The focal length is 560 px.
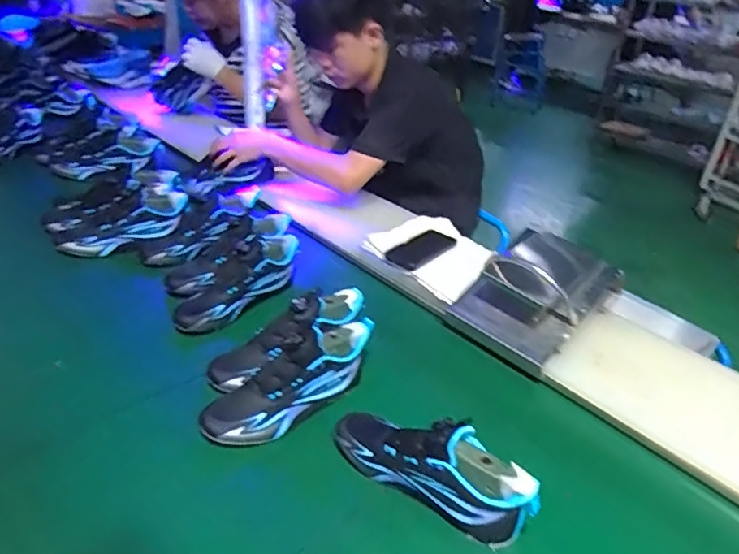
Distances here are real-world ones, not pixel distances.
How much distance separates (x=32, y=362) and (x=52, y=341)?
75 millimetres

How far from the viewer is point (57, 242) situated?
4.136 ft

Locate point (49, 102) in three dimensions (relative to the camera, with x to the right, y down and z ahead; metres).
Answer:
(-1.186, -0.645, 2.082)

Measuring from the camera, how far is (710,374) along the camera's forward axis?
913mm

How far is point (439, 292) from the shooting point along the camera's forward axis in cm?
108.7

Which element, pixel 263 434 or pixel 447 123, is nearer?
pixel 263 434

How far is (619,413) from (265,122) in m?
1.168

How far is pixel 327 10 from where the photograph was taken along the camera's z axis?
1207 millimetres

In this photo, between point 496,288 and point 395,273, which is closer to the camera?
point 496,288

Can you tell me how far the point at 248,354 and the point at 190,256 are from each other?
41.2 centimetres

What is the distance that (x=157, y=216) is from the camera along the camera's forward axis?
4.273ft

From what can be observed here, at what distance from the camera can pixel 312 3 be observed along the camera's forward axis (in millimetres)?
1246

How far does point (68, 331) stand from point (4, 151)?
40.95 inches

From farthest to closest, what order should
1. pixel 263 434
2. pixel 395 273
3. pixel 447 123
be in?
pixel 447 123 > pixel 395 273 > pixel 263 434

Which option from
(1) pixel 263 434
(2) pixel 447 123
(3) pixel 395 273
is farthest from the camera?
(2) pixel 447 123

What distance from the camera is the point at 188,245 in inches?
48.33

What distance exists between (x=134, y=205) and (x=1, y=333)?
38.7cm

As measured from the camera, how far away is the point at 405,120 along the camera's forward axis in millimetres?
1427

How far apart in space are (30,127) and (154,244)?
38.67 inches

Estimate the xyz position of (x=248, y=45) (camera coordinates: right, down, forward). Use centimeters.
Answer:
(-31.5, -60.2, 146.0)

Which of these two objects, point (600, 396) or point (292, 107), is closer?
point (600, 396)

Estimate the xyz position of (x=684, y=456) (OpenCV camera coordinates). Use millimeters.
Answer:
(499, 285, 891)

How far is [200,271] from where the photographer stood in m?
1.120
